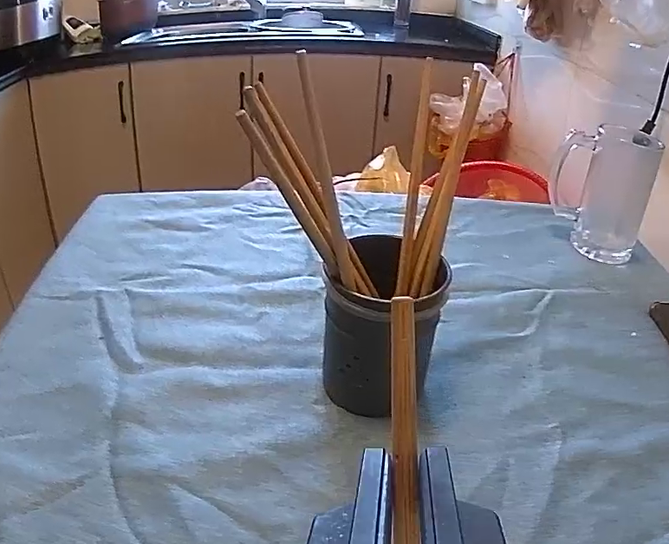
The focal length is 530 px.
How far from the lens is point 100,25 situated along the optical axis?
5.524 ft

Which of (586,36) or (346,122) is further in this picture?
(346,122)

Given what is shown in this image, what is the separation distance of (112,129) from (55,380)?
134.0 cm

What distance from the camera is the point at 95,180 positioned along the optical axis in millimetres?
1601

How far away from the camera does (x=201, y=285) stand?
1.603ft

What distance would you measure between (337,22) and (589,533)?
5.765ft

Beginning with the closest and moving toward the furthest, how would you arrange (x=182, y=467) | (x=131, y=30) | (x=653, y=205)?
1. (x=182, y=467)
2. (x=653, y=205)
3. (x=131, y=30)

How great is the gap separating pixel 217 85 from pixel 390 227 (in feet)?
3.544

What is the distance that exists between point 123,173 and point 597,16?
1.393 meters

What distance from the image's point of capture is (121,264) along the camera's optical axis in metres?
0.513

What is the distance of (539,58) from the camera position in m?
1.163

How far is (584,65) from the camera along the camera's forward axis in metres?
0.947

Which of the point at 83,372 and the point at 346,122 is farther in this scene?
the point at 346,122

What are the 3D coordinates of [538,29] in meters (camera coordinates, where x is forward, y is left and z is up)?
(1.048, -0.436, 0.556)

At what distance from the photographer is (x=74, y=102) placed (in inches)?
57.05

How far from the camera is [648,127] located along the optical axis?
2.326ft

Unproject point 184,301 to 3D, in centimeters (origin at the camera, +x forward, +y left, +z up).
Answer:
(46.5, 13.5, -2.4)

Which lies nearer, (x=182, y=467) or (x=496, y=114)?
(x=182, y=467)

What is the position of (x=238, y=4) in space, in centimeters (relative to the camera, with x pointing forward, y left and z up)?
(183.0, 38.8, 101.5)

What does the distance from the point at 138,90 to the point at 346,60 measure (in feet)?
2.027

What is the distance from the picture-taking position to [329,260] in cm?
32.8

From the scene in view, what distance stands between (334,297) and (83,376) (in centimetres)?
21.5

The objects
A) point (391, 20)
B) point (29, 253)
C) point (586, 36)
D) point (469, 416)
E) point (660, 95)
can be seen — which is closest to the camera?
point (469, 416)
